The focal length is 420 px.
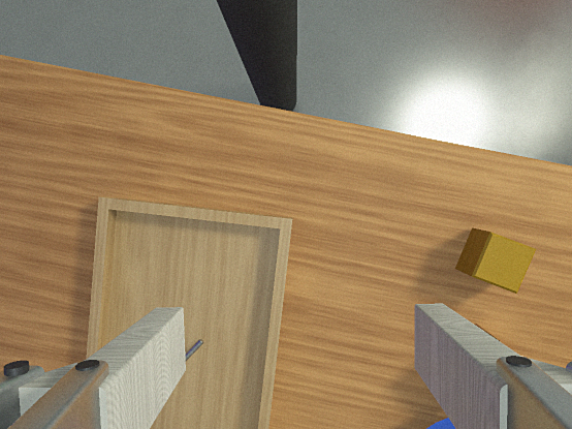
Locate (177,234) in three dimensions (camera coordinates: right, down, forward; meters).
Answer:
(-0.081, 0.015, 0.310)

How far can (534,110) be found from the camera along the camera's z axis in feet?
3.284

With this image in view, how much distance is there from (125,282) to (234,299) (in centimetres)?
8.3

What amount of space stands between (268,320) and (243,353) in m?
0.031

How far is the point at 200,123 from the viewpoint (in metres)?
0.308

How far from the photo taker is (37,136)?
12.26 inches

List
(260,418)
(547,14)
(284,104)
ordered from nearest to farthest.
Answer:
(260,418)
(284,104)
(547,14)

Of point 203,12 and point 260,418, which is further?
point 203,12

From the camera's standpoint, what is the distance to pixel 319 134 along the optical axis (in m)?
0.306

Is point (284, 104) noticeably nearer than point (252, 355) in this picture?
No

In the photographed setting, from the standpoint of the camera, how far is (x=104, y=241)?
0.975 feet

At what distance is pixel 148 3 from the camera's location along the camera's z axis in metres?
1.009

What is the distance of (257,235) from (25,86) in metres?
0.203

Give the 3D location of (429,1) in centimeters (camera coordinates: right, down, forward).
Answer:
(33.2, -49.4, 99.3)

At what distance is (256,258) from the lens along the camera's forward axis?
1.014 feet

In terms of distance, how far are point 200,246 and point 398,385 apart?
18.0 centimetres

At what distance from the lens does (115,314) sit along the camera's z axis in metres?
0.314

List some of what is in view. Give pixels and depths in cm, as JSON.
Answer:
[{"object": "block", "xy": [495, 259], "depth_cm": 27.6}, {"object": "tray", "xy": [220, 311], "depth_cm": 31.2}]
